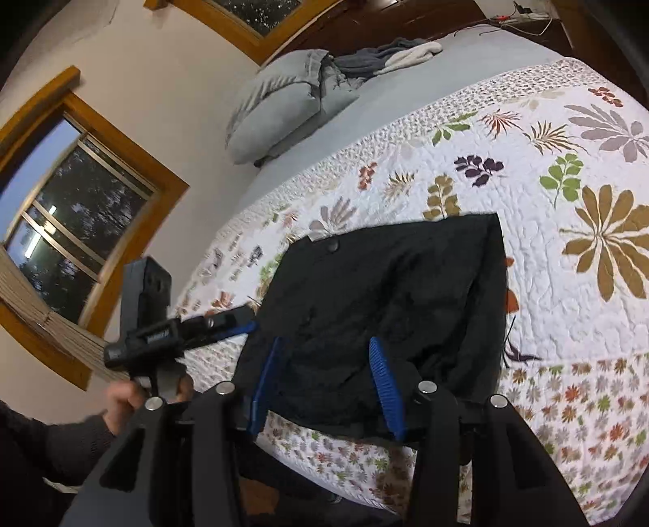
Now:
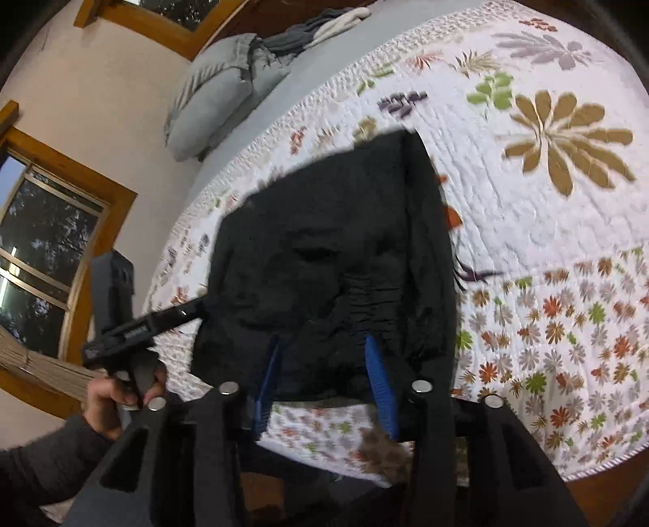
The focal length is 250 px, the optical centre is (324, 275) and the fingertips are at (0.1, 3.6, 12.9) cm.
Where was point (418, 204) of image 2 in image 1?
[487, 283]
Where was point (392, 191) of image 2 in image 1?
[467, 267]
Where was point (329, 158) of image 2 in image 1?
[419, 225]
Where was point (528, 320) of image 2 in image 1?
[552, 401]
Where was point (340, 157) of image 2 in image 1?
[430, 226]
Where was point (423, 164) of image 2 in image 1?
[499, 248]
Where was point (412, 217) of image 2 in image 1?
[478, 293]
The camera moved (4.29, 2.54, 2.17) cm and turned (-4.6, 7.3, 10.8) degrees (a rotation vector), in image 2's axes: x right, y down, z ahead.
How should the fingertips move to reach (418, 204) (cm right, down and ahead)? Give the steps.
Match in image 1: (487, 283)
Lens distortion: too large to triangulate
Estimated depth ≈ 16.6 cm
Right of the camera ≈ 6.8 cm
Down from the camera ≈ -5.2 cm
Offset = (right, down, depth) - fingertips = (6.8, -5.2, 16.6) - (0.1, 3.6, 12.9) = (6.7, -8.8, 3.7) cm
Would closing now pinch that exact spot? no
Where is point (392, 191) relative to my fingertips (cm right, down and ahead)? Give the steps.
Match in image 1: (467, 267)
Lens distortion: too large to triangulate
Estimated depth ≈ 16.5 cm
Right of the camera ≈ 4.8 cm
Down from the camera ≈ -6.0 cm
Offset = (right, down, depth) - fingertips = (4.8, -6.0, 16.5) - (0.1, 3.6, 12.9) = (4.7, -9.6, 3.6) cm
Would closing now pinch that exact spot? no
